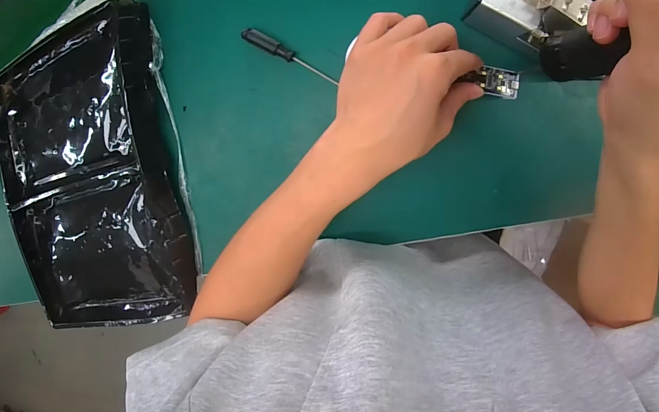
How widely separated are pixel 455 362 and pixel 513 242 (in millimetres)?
982

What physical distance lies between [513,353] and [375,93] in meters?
0.215

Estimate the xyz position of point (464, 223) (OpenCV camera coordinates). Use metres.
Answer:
(0.142, 0.017, 0.365)

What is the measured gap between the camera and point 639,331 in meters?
0.212

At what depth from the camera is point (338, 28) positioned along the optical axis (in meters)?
0.329

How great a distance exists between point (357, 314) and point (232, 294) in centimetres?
12.4

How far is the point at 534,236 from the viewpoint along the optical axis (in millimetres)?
1026

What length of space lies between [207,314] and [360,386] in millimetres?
189

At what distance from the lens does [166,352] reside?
0.293 m

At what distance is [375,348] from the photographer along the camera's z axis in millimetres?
216

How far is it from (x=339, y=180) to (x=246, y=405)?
0.551ft

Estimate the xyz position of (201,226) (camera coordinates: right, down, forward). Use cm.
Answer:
(-14.7, 2.0, 39.9)

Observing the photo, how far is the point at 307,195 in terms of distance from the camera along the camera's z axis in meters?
0.272

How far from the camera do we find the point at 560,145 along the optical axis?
1.035 feet

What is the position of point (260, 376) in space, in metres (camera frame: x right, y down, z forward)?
(-0.052, 0.115, 0.230)

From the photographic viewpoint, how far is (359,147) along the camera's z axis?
24.9cm

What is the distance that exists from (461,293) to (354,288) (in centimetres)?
11.7

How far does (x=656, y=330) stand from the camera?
0.669ft
